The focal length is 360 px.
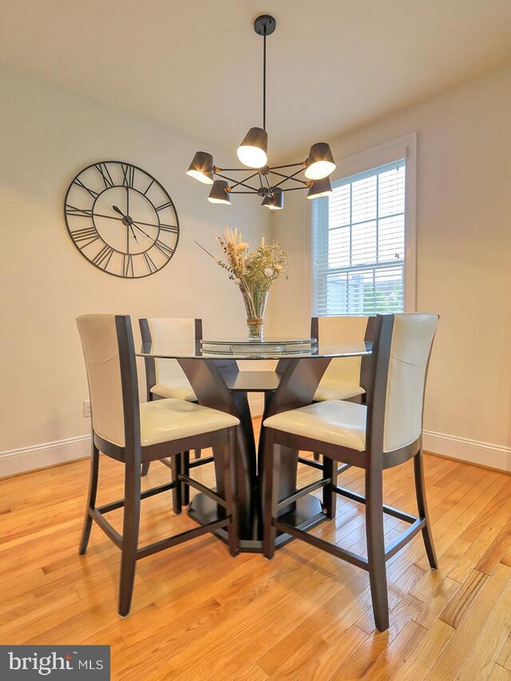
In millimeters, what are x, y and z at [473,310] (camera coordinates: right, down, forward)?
(1523, -212, 2541)

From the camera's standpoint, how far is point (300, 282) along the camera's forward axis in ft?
12.1

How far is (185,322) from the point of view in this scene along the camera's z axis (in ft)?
8.87

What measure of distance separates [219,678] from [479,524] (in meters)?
1.41

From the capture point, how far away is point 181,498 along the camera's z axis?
1.91m

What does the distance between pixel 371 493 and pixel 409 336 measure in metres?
0.54

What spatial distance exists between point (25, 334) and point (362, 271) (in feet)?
8.78

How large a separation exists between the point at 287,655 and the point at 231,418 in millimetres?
783

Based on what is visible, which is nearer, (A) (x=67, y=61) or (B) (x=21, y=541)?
(B) (x=21, y=541)

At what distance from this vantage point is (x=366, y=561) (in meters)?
1.23

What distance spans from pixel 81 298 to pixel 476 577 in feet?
9.15

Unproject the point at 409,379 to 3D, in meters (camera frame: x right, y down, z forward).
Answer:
(0.55, 0.14, 1.29)

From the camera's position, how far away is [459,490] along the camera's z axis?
2146mm

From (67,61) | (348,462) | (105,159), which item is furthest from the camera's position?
(105,159)

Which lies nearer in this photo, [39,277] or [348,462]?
[348,462]

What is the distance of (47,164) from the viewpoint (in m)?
2.50

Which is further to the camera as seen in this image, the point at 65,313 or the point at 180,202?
the point at 180,202

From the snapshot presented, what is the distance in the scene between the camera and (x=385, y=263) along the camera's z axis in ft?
9.91

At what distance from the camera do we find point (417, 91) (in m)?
2.61

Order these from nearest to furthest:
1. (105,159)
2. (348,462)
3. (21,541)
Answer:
(348,462) < (21,541) < (105,159)

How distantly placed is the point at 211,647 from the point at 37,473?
1.88 metres

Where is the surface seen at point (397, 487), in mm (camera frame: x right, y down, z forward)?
(849, 880, 2174)

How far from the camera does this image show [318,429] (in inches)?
53.5
